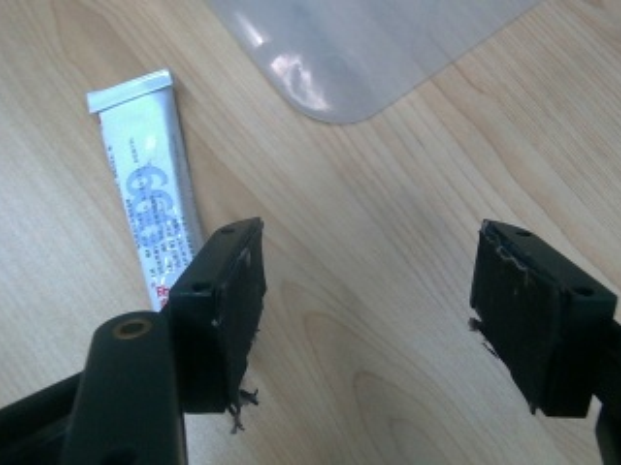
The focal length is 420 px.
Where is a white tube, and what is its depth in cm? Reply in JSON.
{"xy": [134, 105], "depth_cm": 16.3}
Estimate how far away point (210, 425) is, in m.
0.149
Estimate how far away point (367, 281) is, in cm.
17.0
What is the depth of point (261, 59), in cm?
18.6
